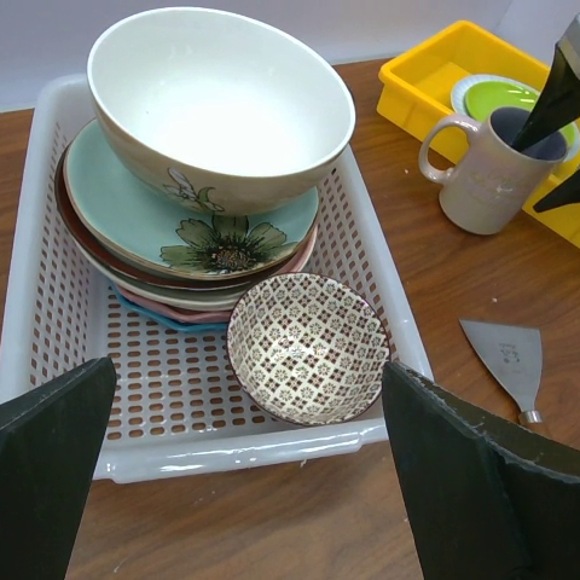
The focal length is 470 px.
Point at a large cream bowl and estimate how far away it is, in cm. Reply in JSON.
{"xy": [218, 108], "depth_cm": 38.4}
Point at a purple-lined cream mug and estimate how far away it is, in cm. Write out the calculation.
Position in the image: (491, 181)
Endpoints: (440, 121), (528, 196)
Span in pixels = sqrt((528 - 440)**2 + (196 - 121)**2) = 116 px
True span ~ 12.1 cm
Depth = focal length * true span / span in pixels = 470 * 12.1 / 116 = 49.0 cm
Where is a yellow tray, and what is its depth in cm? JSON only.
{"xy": [407, 71], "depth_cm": 63.6}
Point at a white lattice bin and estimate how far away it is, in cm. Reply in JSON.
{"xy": [185, 419], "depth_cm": 36.6}
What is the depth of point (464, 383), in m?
0.435
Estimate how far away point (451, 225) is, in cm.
54.6
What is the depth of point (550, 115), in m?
0.425
